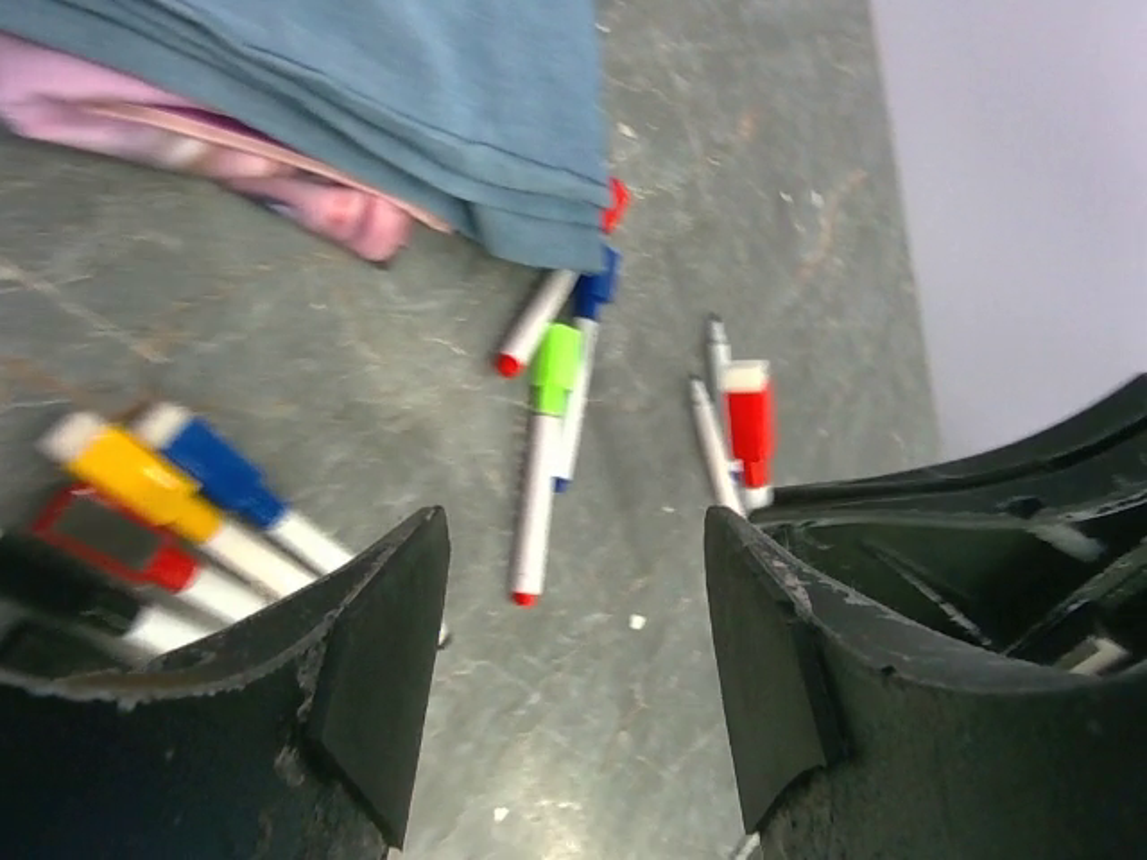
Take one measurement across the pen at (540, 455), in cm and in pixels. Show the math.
Actual size ≈ 10.6 cm
Endpoints: (518, 604), (561, 324)
Size in the image = √((561 - 518)² + (604 - 324)²) = 283 px
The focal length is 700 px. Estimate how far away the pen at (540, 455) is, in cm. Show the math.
Distance from the camera = focal length · actual size / size in the image = 700 · 10.6 / 283 = 26.2 cm
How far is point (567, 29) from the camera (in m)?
0.251
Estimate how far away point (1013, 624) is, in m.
0.196
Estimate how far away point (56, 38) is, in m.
0.141
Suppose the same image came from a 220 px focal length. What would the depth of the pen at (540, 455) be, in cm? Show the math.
Distance from the camera = focal length · actual size / size in the image = 220 · 10.6 / 283 = 8.2 cm
